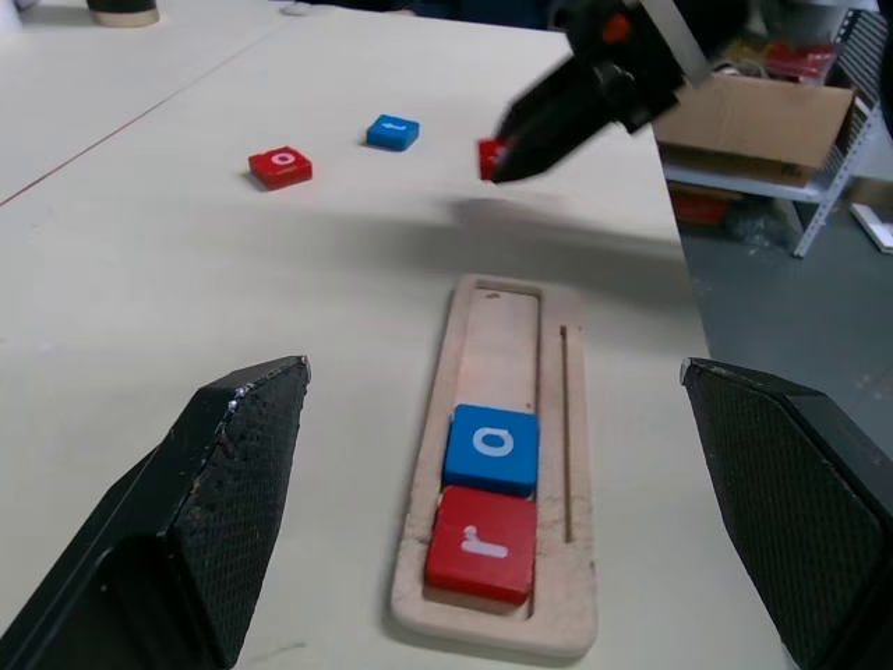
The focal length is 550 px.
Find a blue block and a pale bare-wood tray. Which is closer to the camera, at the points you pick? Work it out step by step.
Blue block: at (494, 443), depth ≈ 19.6 cm
Pale bare-wood tray: at (512, 341), depth ≈ 25.1 cm
Comparison: 19.6 < 25.1
Closer: blue block
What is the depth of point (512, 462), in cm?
19.0
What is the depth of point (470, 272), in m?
0.290
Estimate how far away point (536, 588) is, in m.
0.165
